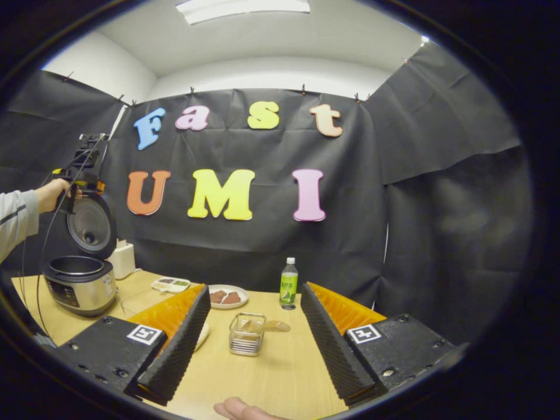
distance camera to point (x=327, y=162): 1.01 m
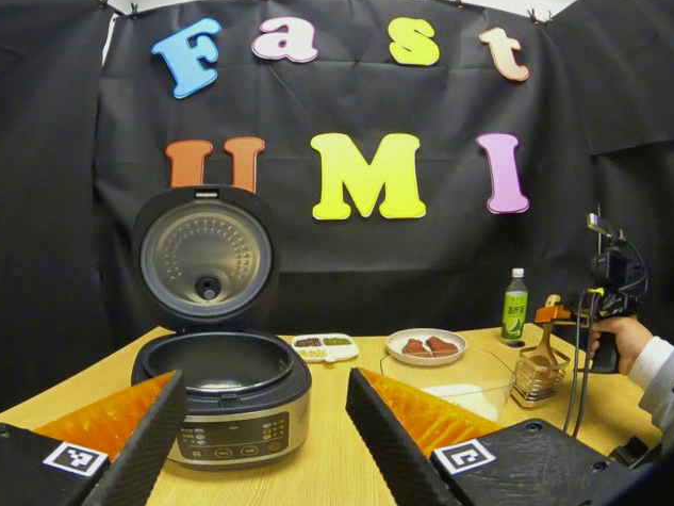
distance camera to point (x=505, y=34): 0.92 m
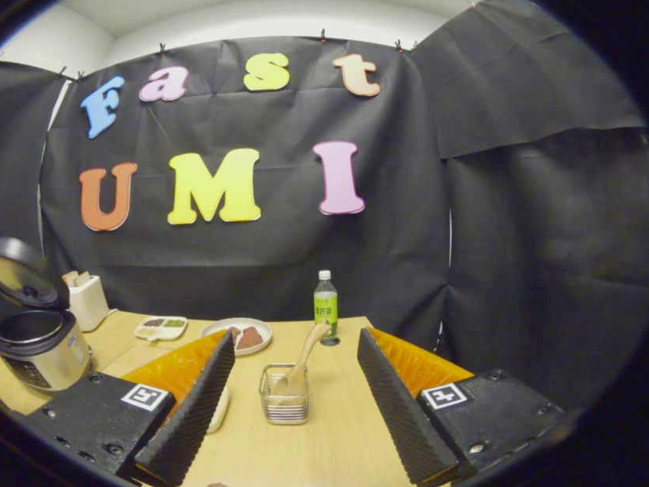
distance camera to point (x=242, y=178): 0.87 m
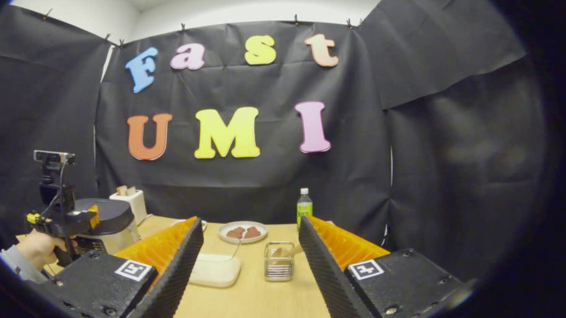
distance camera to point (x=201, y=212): 1.00 m
